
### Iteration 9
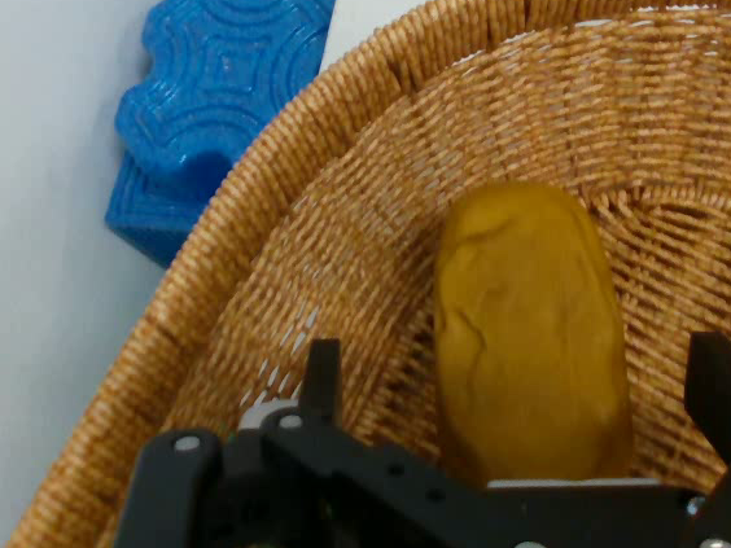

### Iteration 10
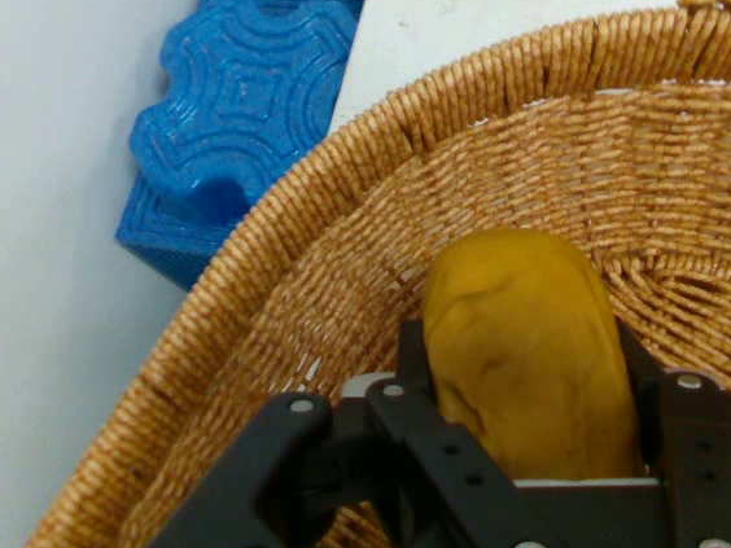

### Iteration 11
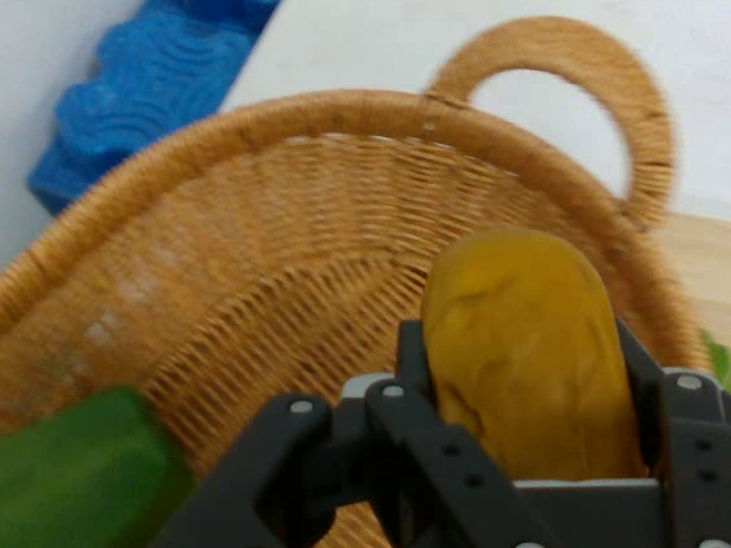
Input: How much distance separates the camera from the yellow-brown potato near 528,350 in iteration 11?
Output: 15.6 centimetres
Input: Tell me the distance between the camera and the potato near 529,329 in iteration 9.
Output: 19.5 centimetres
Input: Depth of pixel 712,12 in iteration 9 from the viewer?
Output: 22.0 centimetres
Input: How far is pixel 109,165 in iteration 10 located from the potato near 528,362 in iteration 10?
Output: 33.0 centimetres
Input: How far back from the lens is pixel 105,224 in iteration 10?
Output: 43.2 centimetres
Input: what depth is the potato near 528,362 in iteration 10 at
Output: 15.5 centimetres
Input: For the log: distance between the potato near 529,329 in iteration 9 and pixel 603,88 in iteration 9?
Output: 9.3 centimetres
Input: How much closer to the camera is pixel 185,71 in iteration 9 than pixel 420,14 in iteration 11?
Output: 6.6 centimetres
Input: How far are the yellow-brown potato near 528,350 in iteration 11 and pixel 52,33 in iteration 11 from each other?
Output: 46.8 centimetres
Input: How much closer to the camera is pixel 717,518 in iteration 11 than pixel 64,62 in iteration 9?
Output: 31.0 centimetres
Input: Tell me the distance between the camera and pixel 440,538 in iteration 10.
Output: 10.5 centimetres
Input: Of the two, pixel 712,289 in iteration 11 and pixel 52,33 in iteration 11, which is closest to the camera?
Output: Pixel 712,289 in iteration 11
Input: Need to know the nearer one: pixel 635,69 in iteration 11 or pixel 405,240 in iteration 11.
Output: Pixel 635,69 in iteration 11
